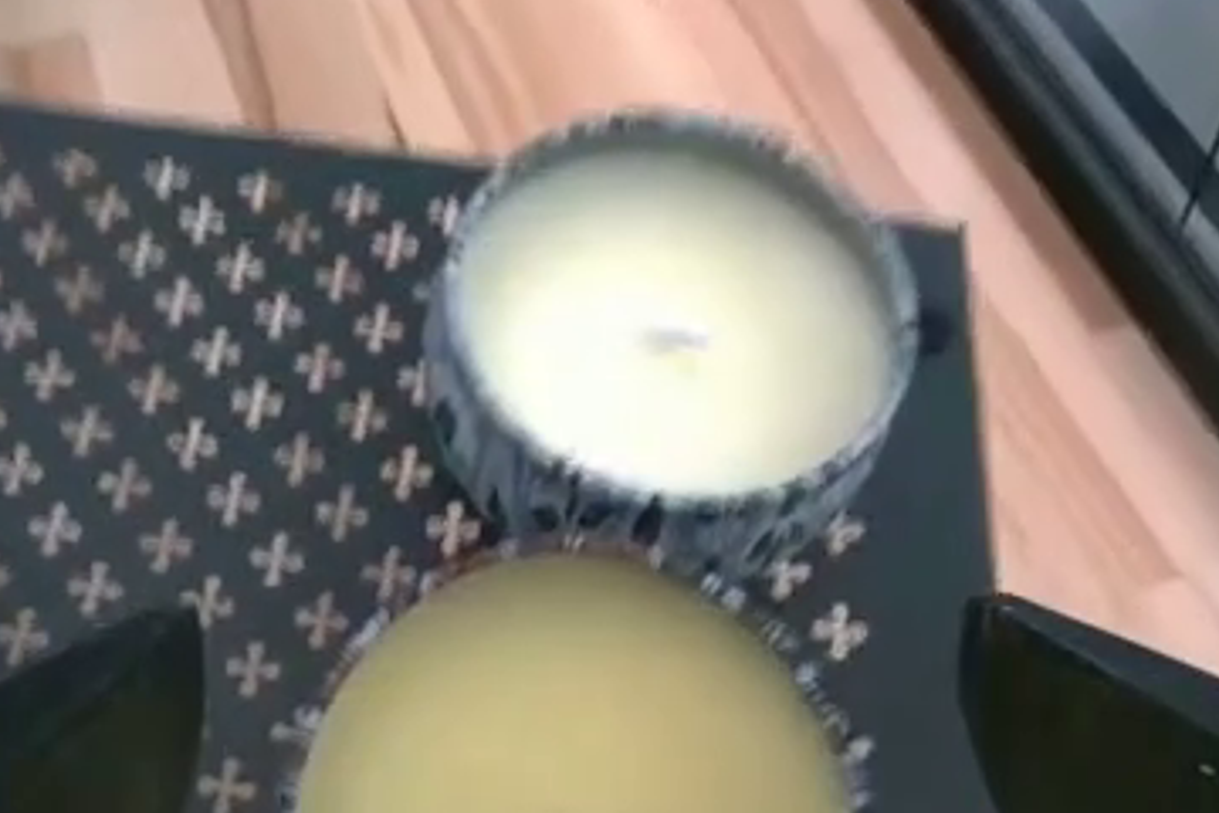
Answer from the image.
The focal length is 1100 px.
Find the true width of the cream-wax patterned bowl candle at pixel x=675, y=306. Roughly 0.058 m
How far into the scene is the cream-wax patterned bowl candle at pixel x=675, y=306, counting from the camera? Roughly 0.138 m
